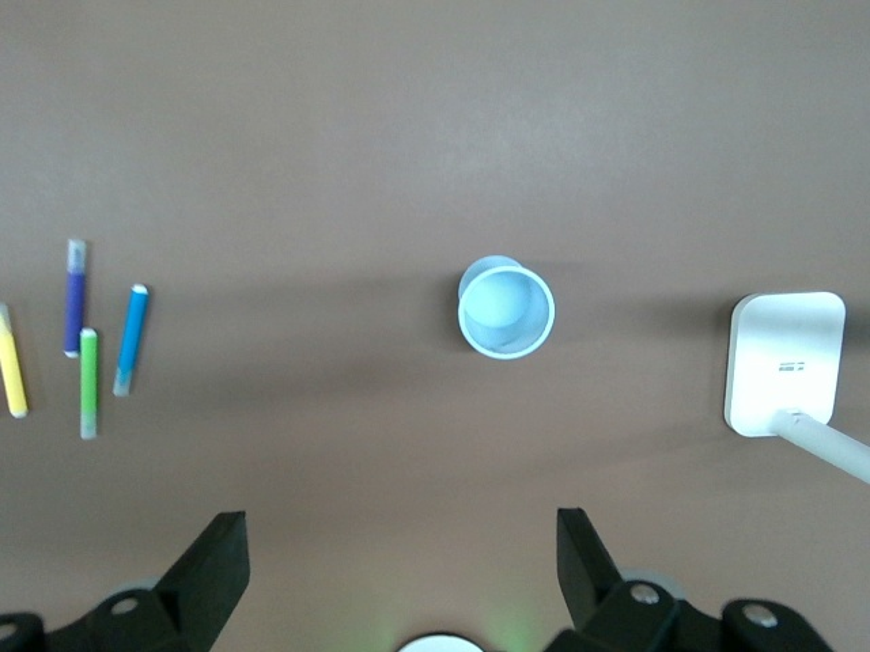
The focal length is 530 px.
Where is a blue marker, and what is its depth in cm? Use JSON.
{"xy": [76, 250], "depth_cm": 56.4}
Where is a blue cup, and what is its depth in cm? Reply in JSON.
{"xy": [506, 302], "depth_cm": 57.8}
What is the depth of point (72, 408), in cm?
61.4
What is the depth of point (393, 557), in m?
0.659
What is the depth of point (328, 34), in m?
0.524
